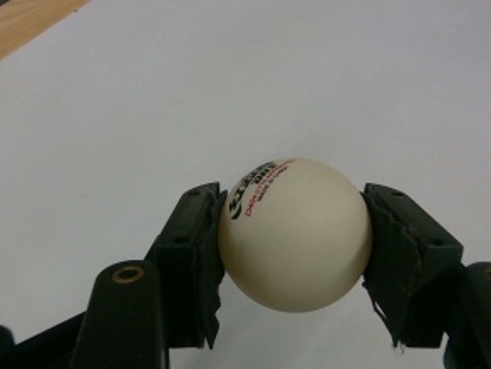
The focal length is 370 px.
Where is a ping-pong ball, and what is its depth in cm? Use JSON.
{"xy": [294, 218], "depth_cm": 7.4}
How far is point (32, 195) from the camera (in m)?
0.235
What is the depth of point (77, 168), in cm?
24.1
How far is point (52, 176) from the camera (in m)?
0.240
